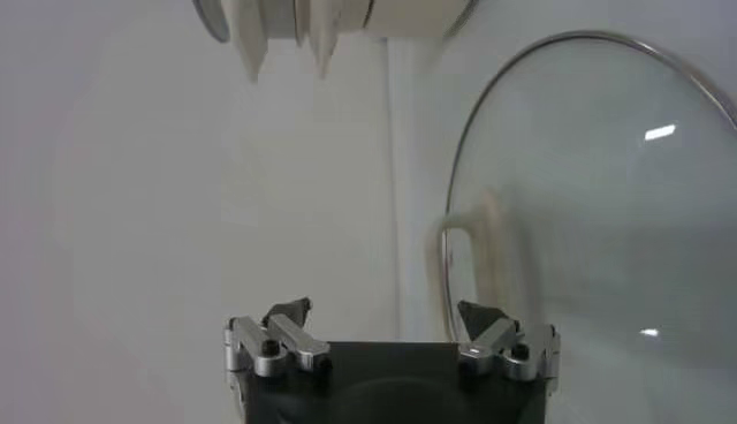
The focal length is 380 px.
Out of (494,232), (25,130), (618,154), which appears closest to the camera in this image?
(618,154)

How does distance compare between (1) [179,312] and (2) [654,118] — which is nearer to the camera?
(2) [654,118]

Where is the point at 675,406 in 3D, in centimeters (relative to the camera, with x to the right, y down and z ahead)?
(13.2, 8.3, 16.3)

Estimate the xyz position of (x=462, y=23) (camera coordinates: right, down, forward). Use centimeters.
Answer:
(8.1, -16.7, 33.1)

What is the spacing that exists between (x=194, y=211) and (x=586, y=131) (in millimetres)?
546

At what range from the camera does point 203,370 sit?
56.2 cm

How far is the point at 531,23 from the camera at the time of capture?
0.806 feet

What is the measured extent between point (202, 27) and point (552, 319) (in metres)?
0.655

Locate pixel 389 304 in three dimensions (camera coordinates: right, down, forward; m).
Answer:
(0.031, 0.145, 0.605)

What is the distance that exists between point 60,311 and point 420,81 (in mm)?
600

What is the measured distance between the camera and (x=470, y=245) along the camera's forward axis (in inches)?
13.49

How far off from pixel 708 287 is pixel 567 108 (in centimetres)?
11.5

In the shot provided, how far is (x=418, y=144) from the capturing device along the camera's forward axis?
471 mm

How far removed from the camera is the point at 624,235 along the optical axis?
0.601ft

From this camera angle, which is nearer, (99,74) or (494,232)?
(494,232)

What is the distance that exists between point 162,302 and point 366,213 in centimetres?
33.7

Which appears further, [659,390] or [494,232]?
[494,232]

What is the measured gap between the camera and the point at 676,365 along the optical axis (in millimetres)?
161

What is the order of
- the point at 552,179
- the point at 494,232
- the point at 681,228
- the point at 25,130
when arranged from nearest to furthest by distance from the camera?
the point at 681,228
the point at 552,179
the point at 494,232
the point at 25,130

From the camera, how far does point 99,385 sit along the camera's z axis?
542mm

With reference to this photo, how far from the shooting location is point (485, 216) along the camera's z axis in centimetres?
31.2

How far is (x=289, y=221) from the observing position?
1.969 feet

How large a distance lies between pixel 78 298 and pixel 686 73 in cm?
70.8
